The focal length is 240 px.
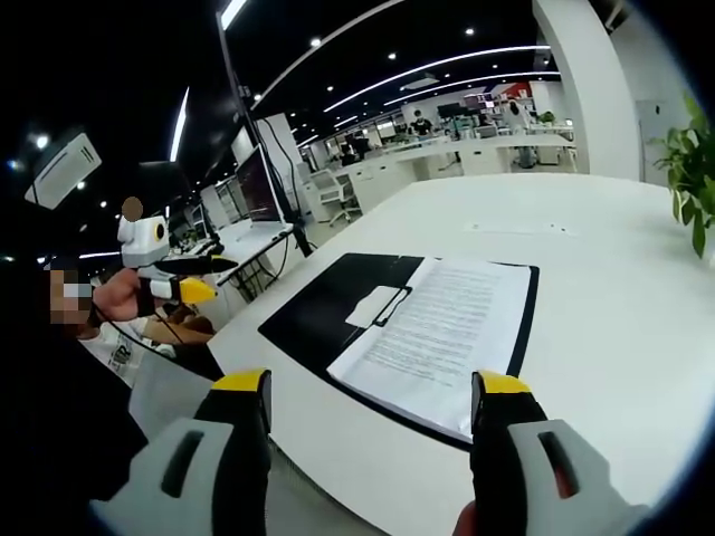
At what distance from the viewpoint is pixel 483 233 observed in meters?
0.49

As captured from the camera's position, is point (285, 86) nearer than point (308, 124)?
Yes

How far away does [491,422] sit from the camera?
8.5cm

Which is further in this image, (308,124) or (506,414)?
(308,124)

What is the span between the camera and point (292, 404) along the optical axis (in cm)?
28.3

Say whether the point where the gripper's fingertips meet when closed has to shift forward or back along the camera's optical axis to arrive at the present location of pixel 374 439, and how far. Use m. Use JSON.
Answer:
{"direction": "forward", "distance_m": 0.086}

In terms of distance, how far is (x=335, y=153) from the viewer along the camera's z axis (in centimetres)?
498.9

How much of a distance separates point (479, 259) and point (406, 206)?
506 mm

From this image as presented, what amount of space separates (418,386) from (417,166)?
313.0 centimetres

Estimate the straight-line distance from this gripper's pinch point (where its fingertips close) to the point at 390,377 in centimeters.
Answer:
15.6

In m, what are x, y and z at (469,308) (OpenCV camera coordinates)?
(0.148, 0.050, 0.316)

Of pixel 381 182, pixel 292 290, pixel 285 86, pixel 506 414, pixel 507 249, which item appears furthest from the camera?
pixel 285 86

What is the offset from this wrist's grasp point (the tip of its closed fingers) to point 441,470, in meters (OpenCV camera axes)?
(0.067, 0.125, 0.032)

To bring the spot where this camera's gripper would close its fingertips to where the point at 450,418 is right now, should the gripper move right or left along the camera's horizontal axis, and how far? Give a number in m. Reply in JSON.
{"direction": "right", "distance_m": 0.079}

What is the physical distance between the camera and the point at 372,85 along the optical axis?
4.10 m

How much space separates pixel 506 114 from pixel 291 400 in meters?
4.74

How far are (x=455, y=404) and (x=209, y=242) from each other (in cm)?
135.9

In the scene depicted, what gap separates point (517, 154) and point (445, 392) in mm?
4782

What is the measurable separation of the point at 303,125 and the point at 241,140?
1.55 m

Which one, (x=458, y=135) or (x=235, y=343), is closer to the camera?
(x=235, y=343)

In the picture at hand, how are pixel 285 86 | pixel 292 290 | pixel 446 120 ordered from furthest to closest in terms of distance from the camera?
1. pixel 446 120
2. pixel 285 86
3. pixel 292 290

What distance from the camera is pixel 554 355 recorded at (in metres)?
0.20

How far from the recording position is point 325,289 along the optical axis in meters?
0.53

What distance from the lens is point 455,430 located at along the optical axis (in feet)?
0.59

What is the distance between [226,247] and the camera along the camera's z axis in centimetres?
80.7

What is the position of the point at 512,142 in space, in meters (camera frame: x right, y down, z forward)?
(1.481, -1.341, 1.795)

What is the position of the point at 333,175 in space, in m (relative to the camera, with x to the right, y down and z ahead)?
(-0.471, -1.393, 3.134)
